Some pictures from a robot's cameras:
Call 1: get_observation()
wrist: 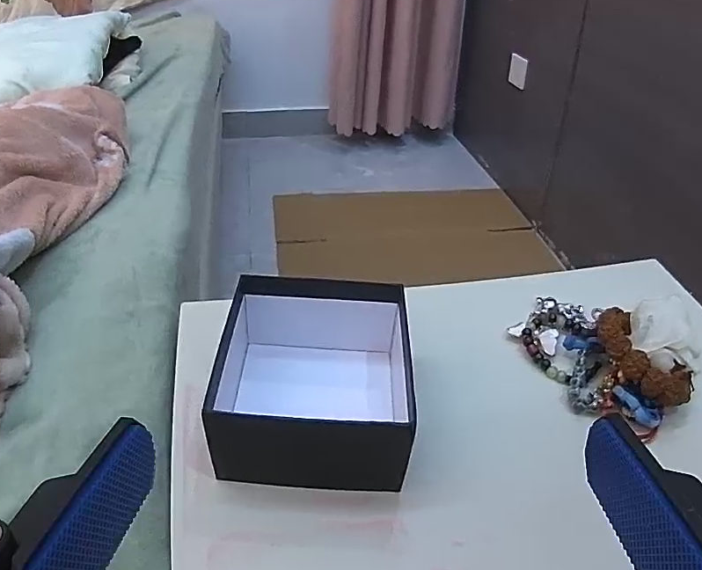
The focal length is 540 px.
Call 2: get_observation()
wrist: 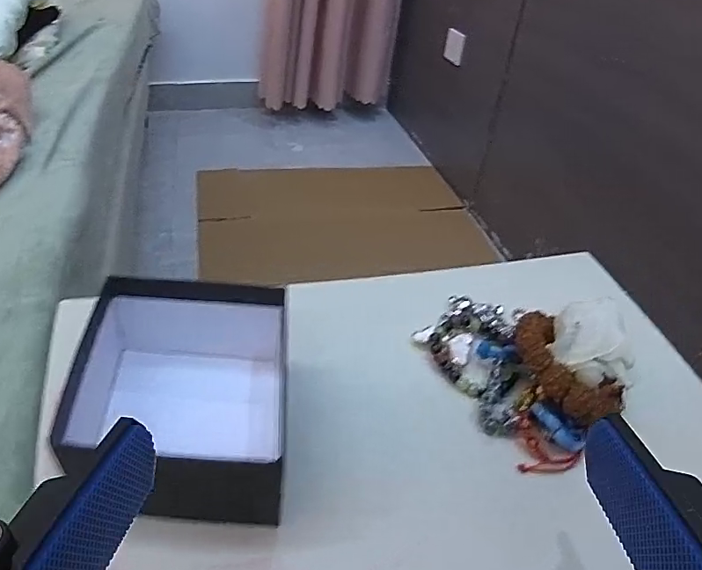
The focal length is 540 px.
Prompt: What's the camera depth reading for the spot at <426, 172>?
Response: 154.2 centimeters.

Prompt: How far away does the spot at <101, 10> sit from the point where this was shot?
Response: Depth: 105.0 centimeters.

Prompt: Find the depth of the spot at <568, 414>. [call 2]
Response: The depth is 29.2 centimeters.

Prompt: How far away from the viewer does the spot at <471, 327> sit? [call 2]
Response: 36.9 centimeters.

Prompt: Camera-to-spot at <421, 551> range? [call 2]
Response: Close to 24.6 centimeters.

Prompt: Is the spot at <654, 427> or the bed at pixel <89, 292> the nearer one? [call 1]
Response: Looks like the spot at <654, 427>.

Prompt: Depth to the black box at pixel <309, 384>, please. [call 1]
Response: It's 34.8 centimeters away.

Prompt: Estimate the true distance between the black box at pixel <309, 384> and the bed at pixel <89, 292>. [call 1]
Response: 21.3 centimeters or so.

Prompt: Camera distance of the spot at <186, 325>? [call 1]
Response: The spot at <186, 325> sits about 38.9 centimeters away.

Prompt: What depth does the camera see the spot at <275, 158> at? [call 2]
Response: About 151.4 centimeters.

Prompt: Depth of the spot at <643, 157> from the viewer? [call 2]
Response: Its depth is about 79.4 centimeters.

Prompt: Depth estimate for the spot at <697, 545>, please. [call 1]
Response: It's 6.2 centimeters away.

